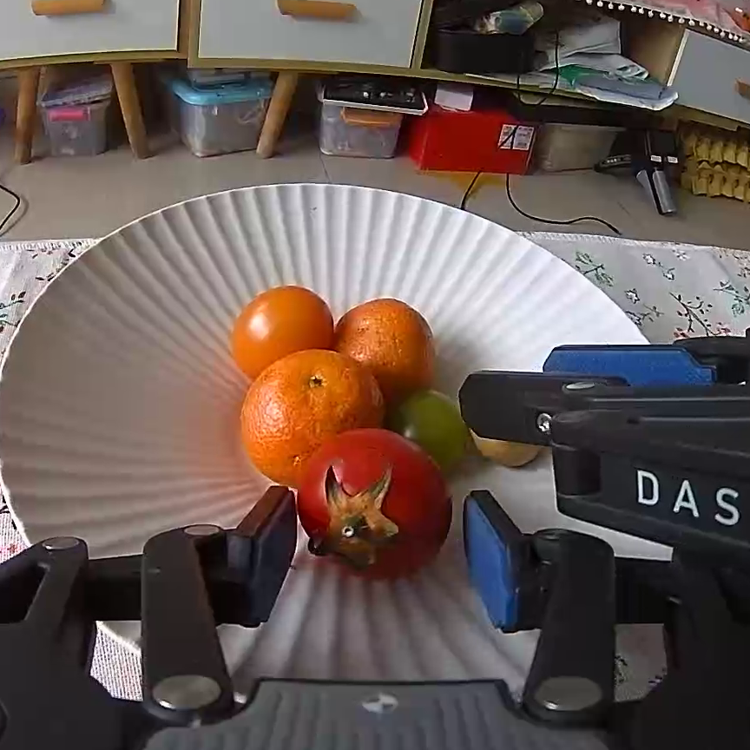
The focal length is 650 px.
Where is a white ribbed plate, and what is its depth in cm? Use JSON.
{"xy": [121, 385], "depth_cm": 19.1}
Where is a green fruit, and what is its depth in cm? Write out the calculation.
Location: (430, 417)
Edge pixels: (403, 400), (467, 451)
Span in pixels = sqrt((467 - 403)^2 + (451 - 400)^2) = 82 px
Physical span: about 2.5 cm
Depth = focal length * physical span / span in pixels = 650 * 2.5 / 82 = 19.8 cm
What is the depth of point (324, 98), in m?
1.06
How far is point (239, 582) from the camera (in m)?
0.10
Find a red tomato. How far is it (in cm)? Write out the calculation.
Location: (371, 496)
Edge pixels: (304, 468), (445, 536)
Span in pixels = sqrt((445 - 304)^2 + (536 - 468)^2) = 157 px
Physical span: about 3.7 cm
Depth = focal length * physical span / span in pixels = 650 * 3.7 / 157 = 15.3 cm
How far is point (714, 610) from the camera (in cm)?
7.2
